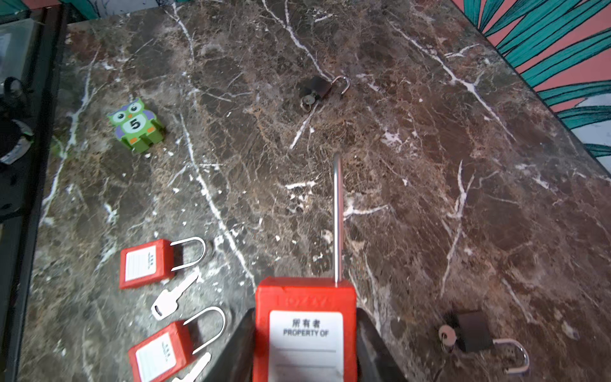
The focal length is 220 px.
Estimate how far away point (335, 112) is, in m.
0.321
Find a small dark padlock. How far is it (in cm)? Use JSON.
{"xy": [315, 89], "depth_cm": 32.1}
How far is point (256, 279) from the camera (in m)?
0.238
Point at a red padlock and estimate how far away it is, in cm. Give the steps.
Position in the image: (147, 260)
Endpoints: (155, 240), (166, 278)
Size in the image = √((166 − 155)² + (278 − 240)²) = 40 px
Real size ≈ 4.0 cm
Distance = focal length × real size / size in the image = 220 × 4.0 / 40 = 22.0 cm
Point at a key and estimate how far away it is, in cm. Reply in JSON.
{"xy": [164, 307], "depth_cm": 22.8}
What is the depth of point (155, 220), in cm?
26.3
